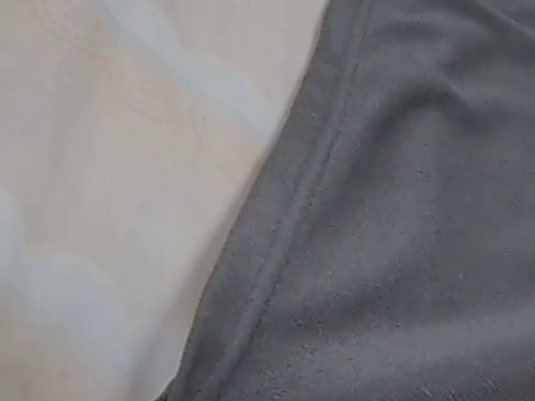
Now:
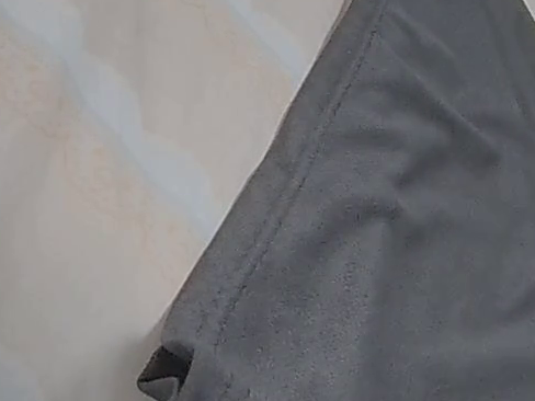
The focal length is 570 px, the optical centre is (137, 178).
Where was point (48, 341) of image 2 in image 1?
[119, 243]
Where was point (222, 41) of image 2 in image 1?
out of view
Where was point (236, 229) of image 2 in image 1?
[288, 124]
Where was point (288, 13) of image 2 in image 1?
out of view
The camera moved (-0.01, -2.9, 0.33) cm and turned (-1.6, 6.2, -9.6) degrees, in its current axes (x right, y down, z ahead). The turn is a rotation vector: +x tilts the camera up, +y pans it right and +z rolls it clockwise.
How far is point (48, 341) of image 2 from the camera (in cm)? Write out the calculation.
Match in image 1: (119, 243)
Lens distortion: small
With the camera's turn undone = (119, 243) rotated by (1.6, -6.2, 9.6) degrees = (48, 218)
Disparity in y = 218 - 341 = -123 px
Pixels from centre = 218 - 178 = 40 px
Depth = (focal length · move down - pixels from centre · move ahead) / disparity = (570 · (-2.9) - 40 · 0.33) / (-123) = (-1653 - 13.2) / (-123) = -1666.2 / (-123) = 13.5 cm
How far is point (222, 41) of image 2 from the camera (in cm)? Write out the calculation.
Match in image 1: out of view, so can't triangulate
Depth ≈ 19.2 cm
